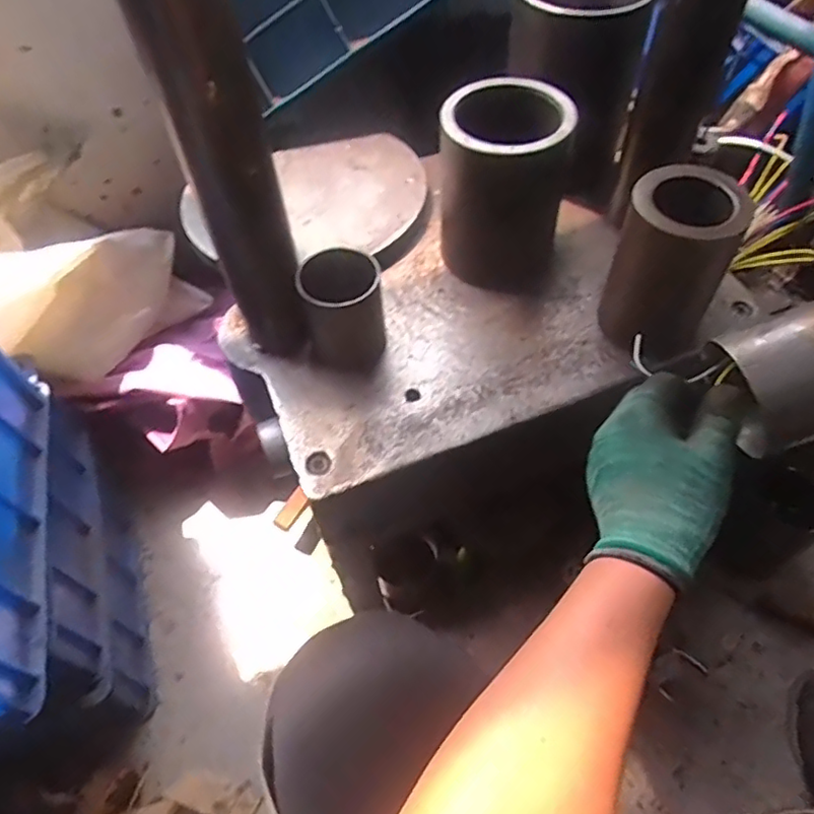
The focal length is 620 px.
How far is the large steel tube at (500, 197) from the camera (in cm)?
57.5
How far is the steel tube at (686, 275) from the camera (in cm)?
51.9
